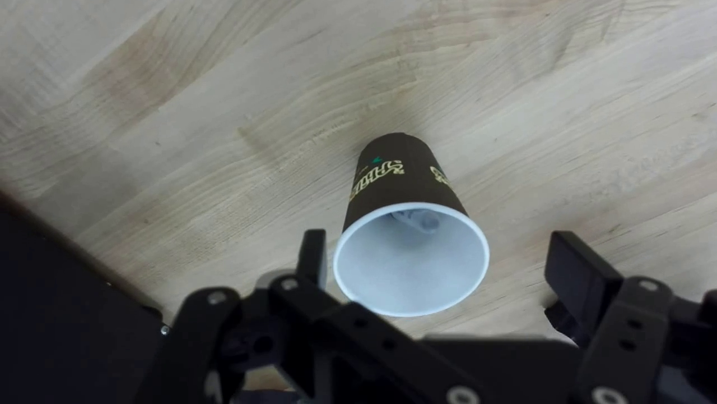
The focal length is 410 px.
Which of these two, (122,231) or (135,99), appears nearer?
(135,99)

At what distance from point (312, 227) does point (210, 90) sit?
0.138 meters

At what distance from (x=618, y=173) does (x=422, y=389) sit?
32.5 centimetres

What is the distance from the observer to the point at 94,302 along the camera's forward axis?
358 millimetres

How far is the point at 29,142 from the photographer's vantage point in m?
0.309

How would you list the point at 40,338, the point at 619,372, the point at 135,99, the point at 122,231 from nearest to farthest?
the point at 619,372
the point at 135,99
the point at 40,338
the point at 122,231

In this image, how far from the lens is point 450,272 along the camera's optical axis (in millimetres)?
253

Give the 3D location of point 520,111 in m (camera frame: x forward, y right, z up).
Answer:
(0.294, 0.113, 0.066)

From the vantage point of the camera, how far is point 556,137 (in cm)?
30.7

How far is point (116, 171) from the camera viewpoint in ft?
1.062

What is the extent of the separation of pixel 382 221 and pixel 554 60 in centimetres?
15.9

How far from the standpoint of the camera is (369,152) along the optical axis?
294mm

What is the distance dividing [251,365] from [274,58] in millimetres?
213

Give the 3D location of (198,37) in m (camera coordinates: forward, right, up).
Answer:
(0.264, -0.105, 0.107)

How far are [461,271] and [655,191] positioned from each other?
0.206 m

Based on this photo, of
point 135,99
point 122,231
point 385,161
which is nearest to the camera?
point 385,161

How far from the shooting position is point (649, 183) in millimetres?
330

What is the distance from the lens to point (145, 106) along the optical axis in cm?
29.1

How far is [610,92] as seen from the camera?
0.286 meters

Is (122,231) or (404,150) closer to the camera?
(404,150)

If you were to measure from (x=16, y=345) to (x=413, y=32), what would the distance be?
1.159 feet

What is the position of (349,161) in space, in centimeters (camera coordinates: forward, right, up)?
(31.8, -0.9, 3.2)

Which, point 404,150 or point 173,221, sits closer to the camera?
point 404,150
